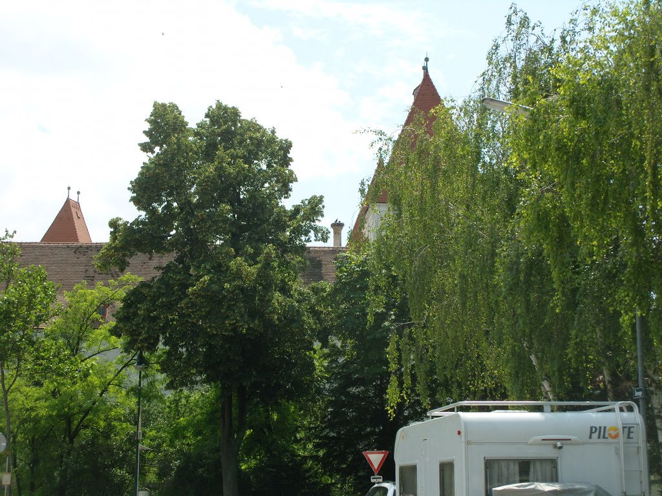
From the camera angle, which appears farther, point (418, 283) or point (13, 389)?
point (13, 389)

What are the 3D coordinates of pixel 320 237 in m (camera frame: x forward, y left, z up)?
(32.97, 0.43, 0.40)

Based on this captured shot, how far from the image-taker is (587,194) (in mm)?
10797

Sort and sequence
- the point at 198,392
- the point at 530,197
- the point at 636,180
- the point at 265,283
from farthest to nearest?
the point at 198,392 > the point at 265,283 > the point at 530,197 > the point at 636,180

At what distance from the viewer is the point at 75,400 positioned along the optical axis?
34.1 metres

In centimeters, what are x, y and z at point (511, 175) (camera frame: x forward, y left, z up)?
(1700, -370, 148)

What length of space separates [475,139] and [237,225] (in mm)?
15391

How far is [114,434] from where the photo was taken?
116ft

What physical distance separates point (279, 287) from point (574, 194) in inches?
823

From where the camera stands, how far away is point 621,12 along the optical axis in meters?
11.2

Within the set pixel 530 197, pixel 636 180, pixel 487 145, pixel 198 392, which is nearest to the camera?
pixel 636 180

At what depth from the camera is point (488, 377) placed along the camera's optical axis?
20.5 meters

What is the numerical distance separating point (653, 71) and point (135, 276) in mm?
30138

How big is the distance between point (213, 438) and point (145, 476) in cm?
361

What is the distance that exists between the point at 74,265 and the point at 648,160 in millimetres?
51188

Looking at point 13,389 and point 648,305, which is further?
point 13,389

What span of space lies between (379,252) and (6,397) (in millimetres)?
16601

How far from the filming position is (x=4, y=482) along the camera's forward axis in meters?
24.7

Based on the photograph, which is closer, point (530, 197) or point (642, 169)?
point (642, 169)

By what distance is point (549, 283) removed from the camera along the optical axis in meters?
14.9

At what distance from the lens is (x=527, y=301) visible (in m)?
14.9

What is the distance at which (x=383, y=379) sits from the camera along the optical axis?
33500mm

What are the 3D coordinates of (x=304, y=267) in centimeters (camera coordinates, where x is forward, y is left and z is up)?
(3341, 108, -80)
